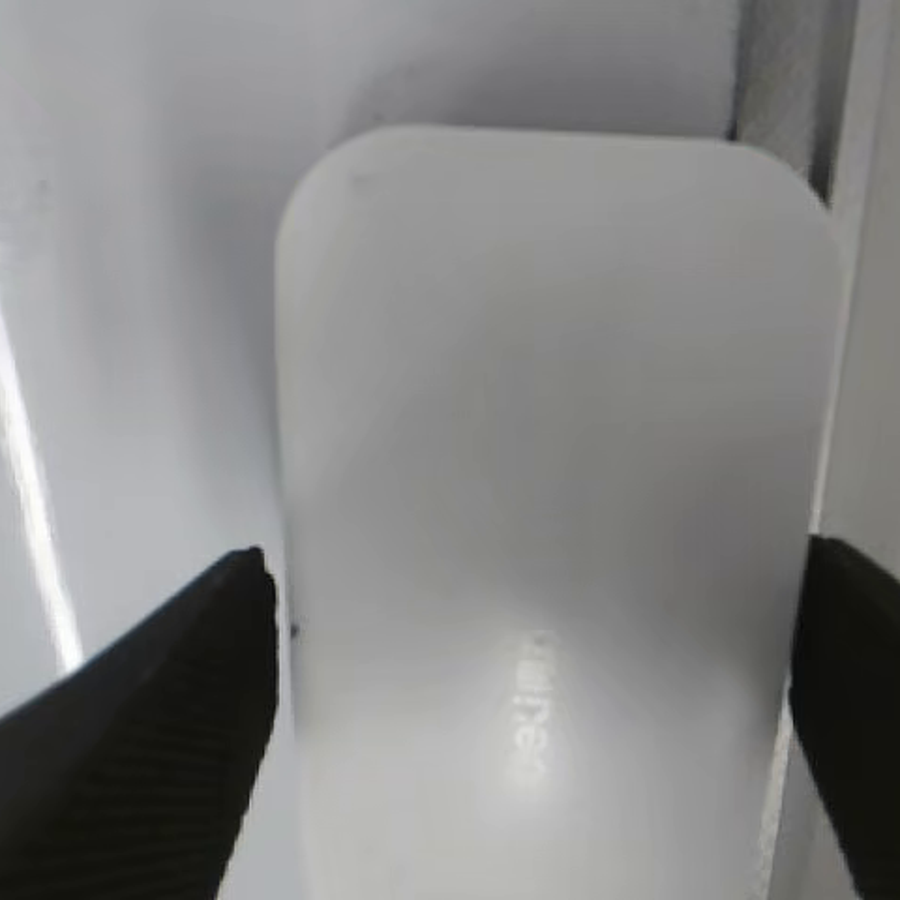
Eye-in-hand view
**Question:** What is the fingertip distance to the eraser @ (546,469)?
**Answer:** The gap is 24 millimetres.

